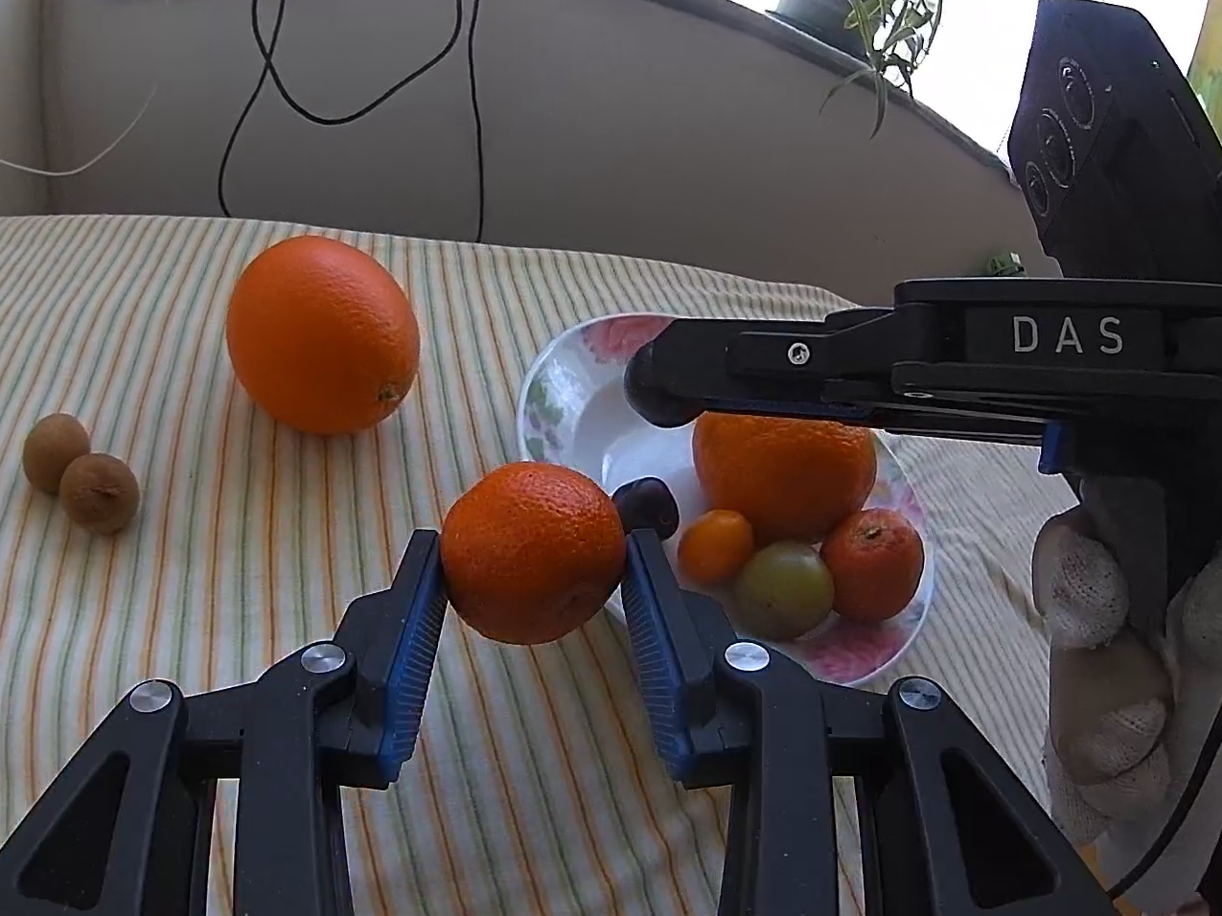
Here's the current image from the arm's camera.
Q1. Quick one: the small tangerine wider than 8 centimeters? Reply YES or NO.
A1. NO

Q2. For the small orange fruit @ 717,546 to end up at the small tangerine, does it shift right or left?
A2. left

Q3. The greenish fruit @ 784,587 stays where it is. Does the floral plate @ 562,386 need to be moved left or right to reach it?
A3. right

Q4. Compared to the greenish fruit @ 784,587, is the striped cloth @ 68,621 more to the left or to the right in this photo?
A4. left

